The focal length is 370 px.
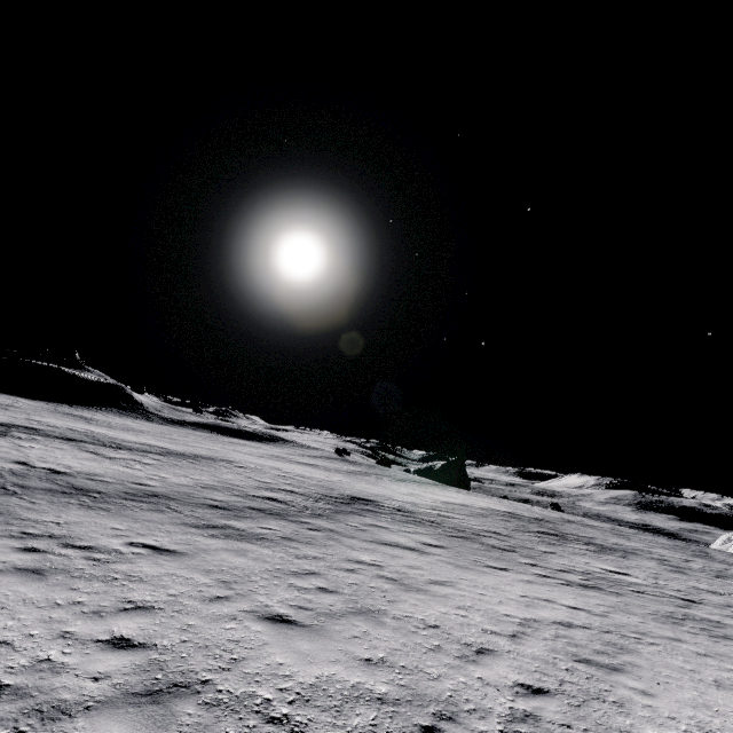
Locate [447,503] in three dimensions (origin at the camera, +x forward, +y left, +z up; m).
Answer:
(32.62, -7.19, -12.18)

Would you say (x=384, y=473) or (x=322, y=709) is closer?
(x=322, y=709)

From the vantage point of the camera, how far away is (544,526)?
30.6 metres

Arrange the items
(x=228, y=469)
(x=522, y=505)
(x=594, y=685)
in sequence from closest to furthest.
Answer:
(x=594, y=685) < (x=228, y=469) < (x=522, y=505)

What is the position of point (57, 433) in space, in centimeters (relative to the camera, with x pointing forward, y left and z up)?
(2544, 2142, -465)

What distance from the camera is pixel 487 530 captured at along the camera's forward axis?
22.0m

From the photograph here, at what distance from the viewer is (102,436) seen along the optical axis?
28750mm

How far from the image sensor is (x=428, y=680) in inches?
207

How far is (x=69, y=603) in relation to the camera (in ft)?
18.0

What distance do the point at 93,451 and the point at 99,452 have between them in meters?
0.32

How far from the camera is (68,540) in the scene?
8016mm

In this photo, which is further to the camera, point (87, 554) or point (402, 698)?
point (87, 554)

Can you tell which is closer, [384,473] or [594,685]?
[594,685]

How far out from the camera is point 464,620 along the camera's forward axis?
7.81m

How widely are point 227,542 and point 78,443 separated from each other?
18.9 metres

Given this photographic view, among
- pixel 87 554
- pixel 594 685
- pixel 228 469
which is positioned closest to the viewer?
pixel 594 685

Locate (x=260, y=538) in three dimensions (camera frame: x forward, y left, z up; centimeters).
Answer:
(1103, 319, -519)

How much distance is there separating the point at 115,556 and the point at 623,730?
9180 millimetres

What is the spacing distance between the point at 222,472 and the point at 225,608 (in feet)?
60.8

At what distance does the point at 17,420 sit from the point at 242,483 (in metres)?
20.9

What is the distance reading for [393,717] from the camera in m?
4.34

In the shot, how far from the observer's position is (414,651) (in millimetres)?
6039

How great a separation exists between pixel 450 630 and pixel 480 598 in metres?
2.86
